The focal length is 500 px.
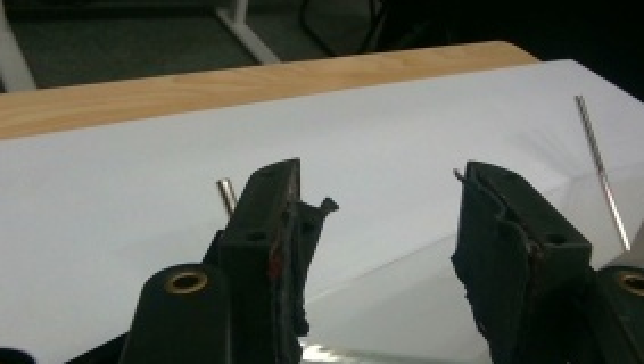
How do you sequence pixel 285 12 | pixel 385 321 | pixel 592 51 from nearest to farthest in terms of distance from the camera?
pixel 385 321 → pixel 592 51 → pixel 285 12

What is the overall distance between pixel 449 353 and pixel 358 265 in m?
0.064

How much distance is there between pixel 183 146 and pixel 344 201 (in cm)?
10.4

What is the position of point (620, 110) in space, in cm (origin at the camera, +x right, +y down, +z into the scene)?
(32.9, -7.9, 53.3)

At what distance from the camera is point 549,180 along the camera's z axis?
379mm

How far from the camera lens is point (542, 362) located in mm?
76

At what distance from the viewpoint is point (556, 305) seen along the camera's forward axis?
0.072m

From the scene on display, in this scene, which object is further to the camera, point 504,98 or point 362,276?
point 504,98

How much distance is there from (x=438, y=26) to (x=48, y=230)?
1289 millimetres

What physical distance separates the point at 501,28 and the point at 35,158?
1088 mm

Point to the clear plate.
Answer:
[401,312]

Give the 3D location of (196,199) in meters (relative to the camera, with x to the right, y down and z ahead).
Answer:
(-0.068, 0.009, 0.273)

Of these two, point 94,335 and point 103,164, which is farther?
point 103,164

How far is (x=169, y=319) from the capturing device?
63 millimetres

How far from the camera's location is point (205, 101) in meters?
0.378

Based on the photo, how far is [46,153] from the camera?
0.888 feet

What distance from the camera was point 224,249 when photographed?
75 millimetres

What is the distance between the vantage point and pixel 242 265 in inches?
2.94
